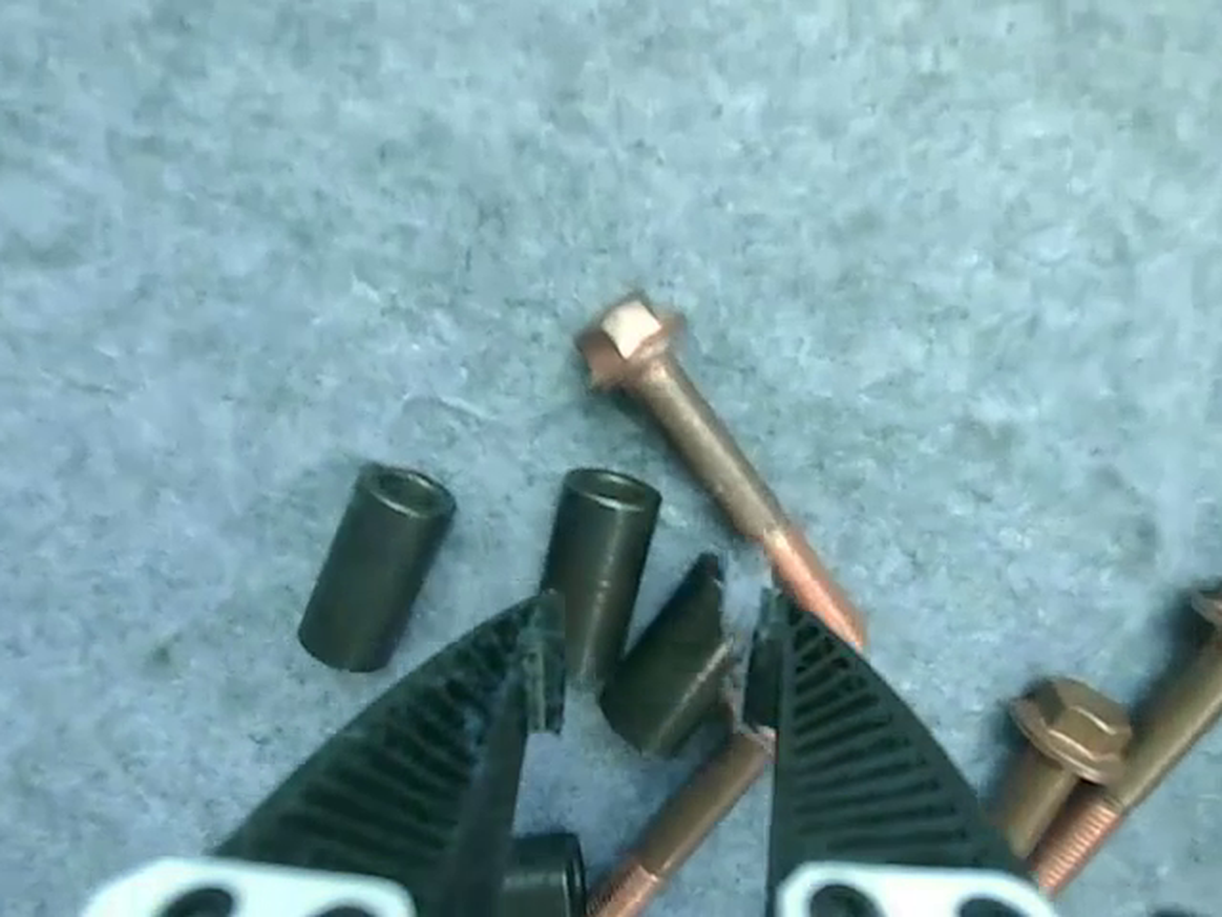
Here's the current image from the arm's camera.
Operator: how big is the tilted sleeve lengthwise
Give it in inches. Roughly is fine.
Robot: 1
Operator: Find the distance between the copper bolt at 682,828 and the camera. Give it in inches. Roughly is fine.
Robot: 6
